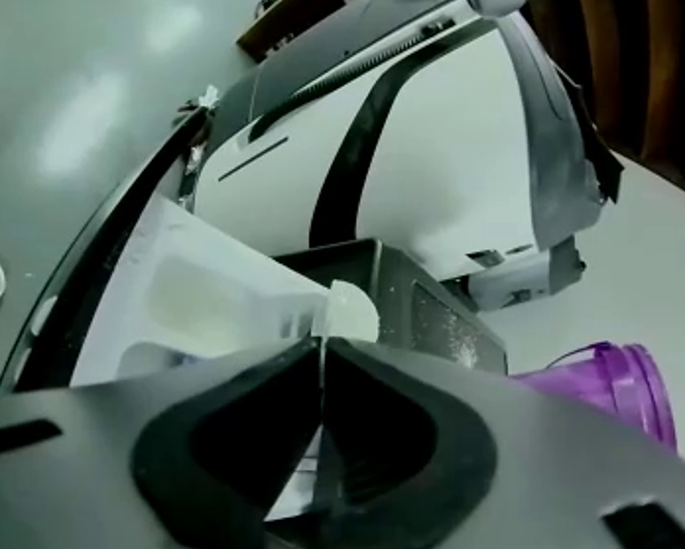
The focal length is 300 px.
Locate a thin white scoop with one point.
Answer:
(345, 313)

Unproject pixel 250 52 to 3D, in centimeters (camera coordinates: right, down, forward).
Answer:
(-43.8, -103.2, 110.2)

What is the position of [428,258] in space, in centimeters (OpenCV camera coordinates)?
(15.1, -2.5, 52.1)

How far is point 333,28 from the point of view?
514 millimetres

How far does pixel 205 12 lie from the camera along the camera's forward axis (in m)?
0.899

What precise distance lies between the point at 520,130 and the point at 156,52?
1.182 m

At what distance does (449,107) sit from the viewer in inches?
14.54

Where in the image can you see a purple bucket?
(605, 392)

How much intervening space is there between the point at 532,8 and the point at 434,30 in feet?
3.649

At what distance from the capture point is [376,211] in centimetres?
45.9

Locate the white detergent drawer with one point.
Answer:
(203, 292)

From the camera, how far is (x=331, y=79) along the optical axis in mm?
472

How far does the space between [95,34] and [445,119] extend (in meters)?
1.123

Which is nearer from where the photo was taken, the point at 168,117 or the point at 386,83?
the point at 386,83

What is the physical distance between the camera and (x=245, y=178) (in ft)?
1.881

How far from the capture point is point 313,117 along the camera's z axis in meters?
0.490

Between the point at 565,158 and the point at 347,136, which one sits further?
the point at 347,136

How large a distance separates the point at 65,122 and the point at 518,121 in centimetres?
107.9

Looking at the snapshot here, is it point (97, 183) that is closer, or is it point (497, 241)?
point (497, 241)

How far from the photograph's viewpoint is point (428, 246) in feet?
1.586

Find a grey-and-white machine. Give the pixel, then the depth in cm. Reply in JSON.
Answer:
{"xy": [428, 154], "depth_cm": 39.8}
